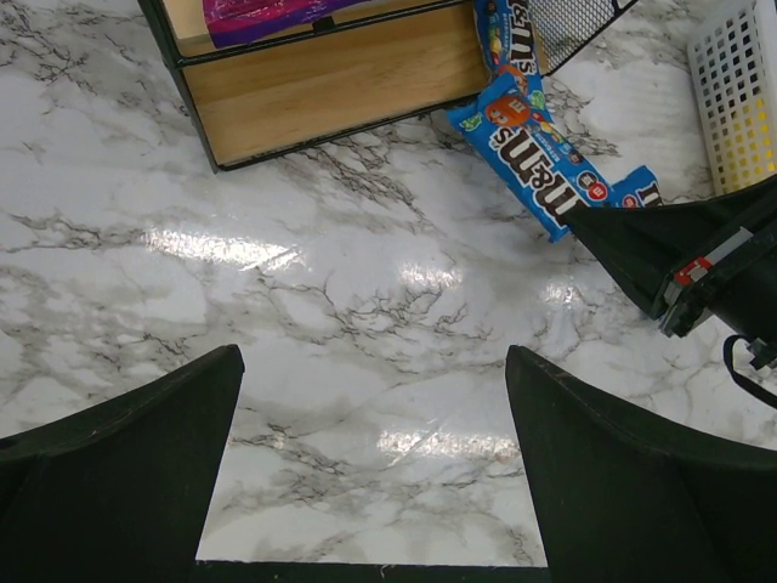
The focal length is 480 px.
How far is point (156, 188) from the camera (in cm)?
34.4
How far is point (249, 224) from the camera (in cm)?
35.9
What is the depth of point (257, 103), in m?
0.35
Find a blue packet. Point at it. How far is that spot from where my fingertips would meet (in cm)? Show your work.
Where the fingertips would meet: at (371, 357), depth ≈ 14.9 cm
Blue packet: at (546, 173), depth ≈ 33.1 cm
Forward = object depth − fingertip depth = 33.1 − 14.9 = 18.2 cm
Right of the fingertips ≈ 11.5 cm
Down from the fingertips ≈ -10.6 cm
Total distance = √(forward² + right² + down²) = √(18.2² + 11.5² + (-10.6)²) = 24.0 cm
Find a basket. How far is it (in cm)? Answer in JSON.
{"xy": [732, 49], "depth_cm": 40.9}
